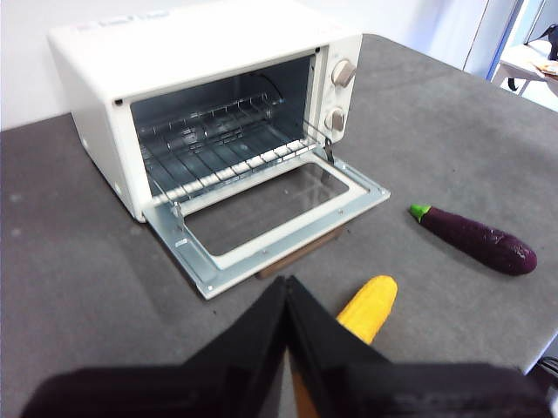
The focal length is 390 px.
Q1. Find the gripper displacement, left-right and up-down in the camera view, that aligns it with the oven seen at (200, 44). Spell it out.
A1. left by ten centimetres, then up by nine centimetres

Q2. Distance the end effector must still advance to draw level with the oven? Spell it out.
A2. forty-one centimetres

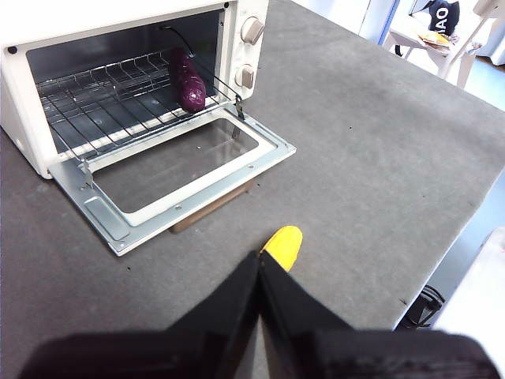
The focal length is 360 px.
Q3. Find the gripper displacement, left-right and up-down in the camera view, that aligns it with the eggplant seen at (189, 81). Spell it out.
A3. left by nine centimetres, then up by four centimetres

Q4. Distance the end effector must still advance to draw level with the eggplant seen at (189, 81)? Spell it out.
A4. thirty-nine centimetres

